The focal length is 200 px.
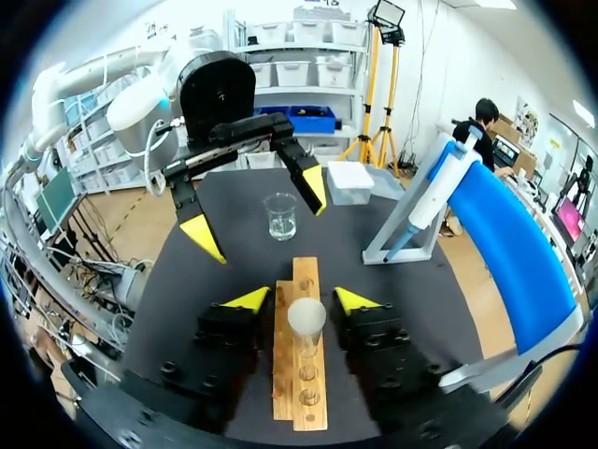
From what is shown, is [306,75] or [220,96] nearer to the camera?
[220,96]

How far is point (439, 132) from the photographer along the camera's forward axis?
5.747 feet

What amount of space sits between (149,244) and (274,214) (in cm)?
167.2

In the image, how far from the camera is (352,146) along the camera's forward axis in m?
1.672

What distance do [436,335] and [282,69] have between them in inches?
71.91

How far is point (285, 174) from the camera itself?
0.641 m

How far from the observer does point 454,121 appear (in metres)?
1.517

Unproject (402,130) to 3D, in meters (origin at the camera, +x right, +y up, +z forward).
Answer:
(1.254, 1.117, 2.090)

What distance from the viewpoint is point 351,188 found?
481mm

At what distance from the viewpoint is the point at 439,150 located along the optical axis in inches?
8.38

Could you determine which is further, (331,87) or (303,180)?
(331,87)

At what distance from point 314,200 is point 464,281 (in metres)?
1.639

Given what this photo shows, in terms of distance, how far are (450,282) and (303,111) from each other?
6.186 feet

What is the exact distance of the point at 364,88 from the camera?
1399mm

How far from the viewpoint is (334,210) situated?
50.4cm

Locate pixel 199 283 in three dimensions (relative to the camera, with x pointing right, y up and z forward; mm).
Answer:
(-205, -129, 338)

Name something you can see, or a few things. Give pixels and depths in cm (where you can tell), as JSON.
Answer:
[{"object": "beaker", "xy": [281, 215]}, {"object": "pipette", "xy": [432, 196], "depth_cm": 19.5}]

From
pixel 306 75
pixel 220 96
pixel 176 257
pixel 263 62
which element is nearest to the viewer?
pixel 220 96
